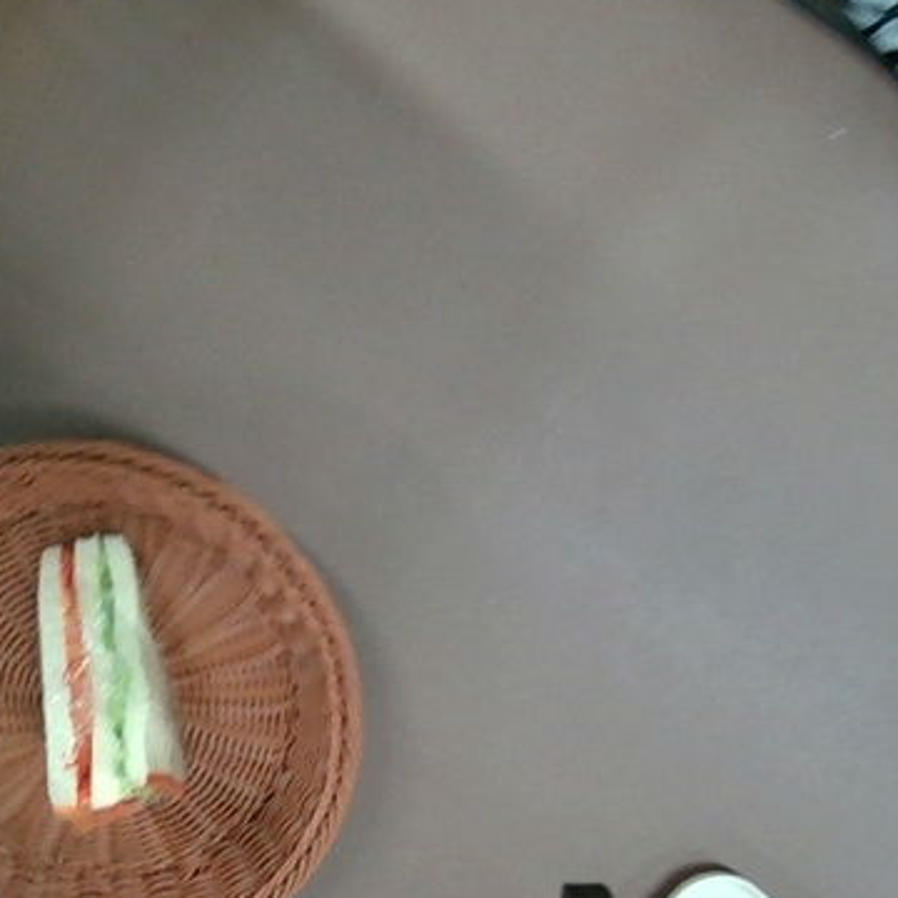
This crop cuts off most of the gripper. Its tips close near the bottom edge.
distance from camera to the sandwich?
0.461 m.
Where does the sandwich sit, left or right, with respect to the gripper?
Left.
